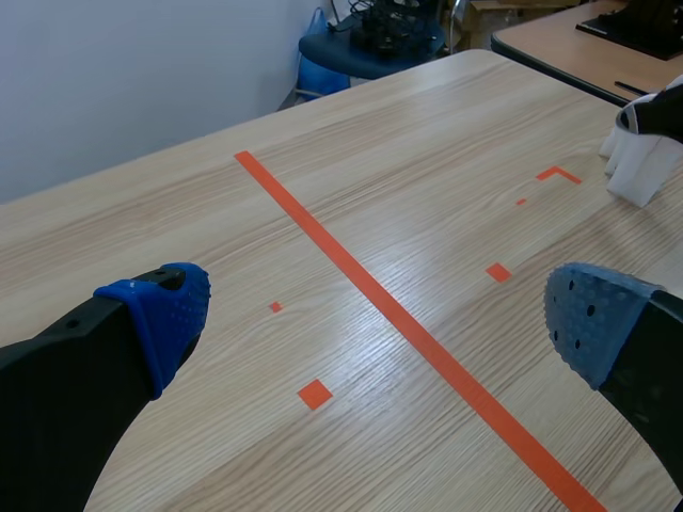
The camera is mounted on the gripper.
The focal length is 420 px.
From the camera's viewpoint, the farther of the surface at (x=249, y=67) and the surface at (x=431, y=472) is the surface at (x=249, y=67).
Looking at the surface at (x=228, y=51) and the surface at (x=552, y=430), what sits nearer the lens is the surface at (x=552, y=430).
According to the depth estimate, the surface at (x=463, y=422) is 30.5 cm from the camera.
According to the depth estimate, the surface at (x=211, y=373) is 32.5 cm from the camera.
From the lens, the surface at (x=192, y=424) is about 29.9 cm away.
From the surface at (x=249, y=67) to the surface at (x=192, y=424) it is 147.7 cm.
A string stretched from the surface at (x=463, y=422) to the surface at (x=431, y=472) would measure 4.4 cm.
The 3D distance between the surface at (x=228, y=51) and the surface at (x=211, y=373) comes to 135.4 cm.
